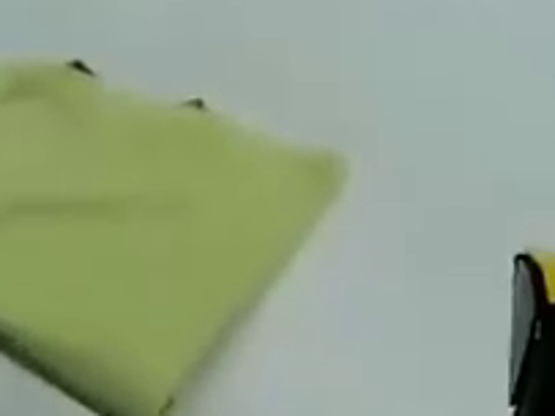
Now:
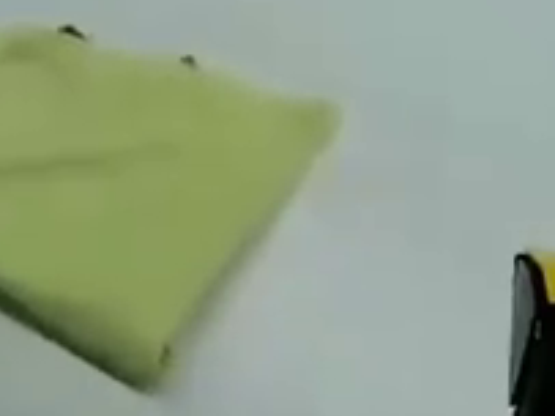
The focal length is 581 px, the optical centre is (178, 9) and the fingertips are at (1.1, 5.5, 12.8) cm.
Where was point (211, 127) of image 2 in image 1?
[219, 174]
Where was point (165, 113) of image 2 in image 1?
[172, 158]
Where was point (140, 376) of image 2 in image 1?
out of view
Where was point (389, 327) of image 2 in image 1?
[392, 381]
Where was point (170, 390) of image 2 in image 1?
out of view
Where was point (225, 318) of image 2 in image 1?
[230, 368]
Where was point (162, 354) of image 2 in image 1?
[164, 404]
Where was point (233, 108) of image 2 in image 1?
[241, 155]
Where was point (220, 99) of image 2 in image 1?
[228, 146]
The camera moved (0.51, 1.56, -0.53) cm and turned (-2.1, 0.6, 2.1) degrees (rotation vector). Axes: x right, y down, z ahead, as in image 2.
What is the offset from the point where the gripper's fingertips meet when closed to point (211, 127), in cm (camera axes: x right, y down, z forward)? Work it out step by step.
Same point in image 1: (219, 174)
Lens distortion: too large to triangulate
Estimated depth ≈ 37.0 cm
Right of the camera = (x − centre x) × depth / focal length = (211 − 178) × 37.0 / 581 = 2.1 cm
Down from the camera = (y − centre y) × depth / focal length = (127 − 9) × 37.0 / 581 = 7.5 cm
From the fingertips = (right, down, depth) − fingertips = (2.1, 7.5, 37.0) − (1.1, 5.5, 12.8) = (1.0, 2.0, 24.2) cm
Between the fingers? no
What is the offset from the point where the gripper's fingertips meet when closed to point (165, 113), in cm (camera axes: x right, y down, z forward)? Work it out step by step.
Same point in image 1: (172, 158)
Lens distortion: too large to triangulate
Estimated depth ≈ 39.1 cm
Right of the camera = (x − centre x) × depth / focal length = (165 − 178) × 39.1 / 581 = -0.9 cm
Down from the camera = (y − centre y) × depth / focal length = (113 − 9) × 39.1 / 581 = 7.0 cm
From the fingertips = (right, down, depth) − fingertips = (-0.9, 7.0, 39.1) − (1.1, 5.5, 12.8) = (-2.0, 1.5, 26.3) cm
Between the fingers? no
